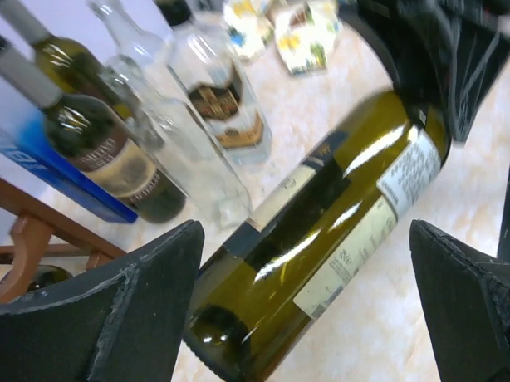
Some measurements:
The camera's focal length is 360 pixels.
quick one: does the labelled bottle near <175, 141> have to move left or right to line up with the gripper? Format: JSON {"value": "right"}
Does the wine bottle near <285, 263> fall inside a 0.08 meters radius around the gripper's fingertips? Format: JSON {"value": true}
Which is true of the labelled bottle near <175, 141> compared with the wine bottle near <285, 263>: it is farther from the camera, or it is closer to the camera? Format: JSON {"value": "farther"}
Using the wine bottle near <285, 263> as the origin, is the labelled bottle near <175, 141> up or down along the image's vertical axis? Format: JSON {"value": "up"}
